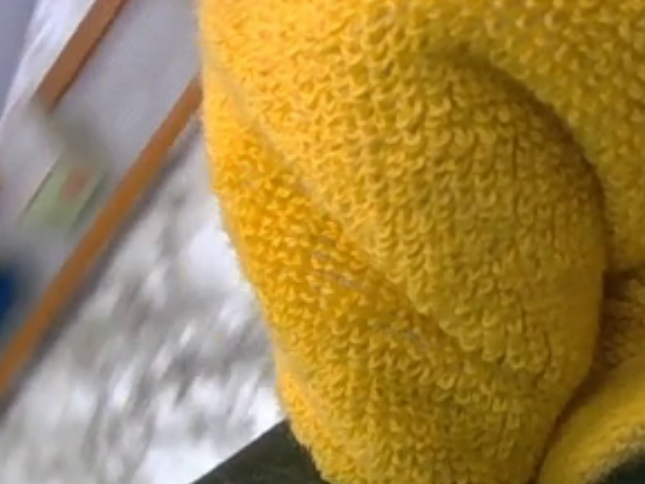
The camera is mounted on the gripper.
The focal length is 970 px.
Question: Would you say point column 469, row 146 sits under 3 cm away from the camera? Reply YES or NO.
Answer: NO

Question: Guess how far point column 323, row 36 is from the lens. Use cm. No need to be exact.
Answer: 7

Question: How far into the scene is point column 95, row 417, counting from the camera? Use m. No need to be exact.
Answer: 0.65

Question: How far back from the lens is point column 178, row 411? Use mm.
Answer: 593

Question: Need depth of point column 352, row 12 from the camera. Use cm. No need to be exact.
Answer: 7

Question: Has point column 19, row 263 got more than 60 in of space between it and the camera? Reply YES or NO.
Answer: NO

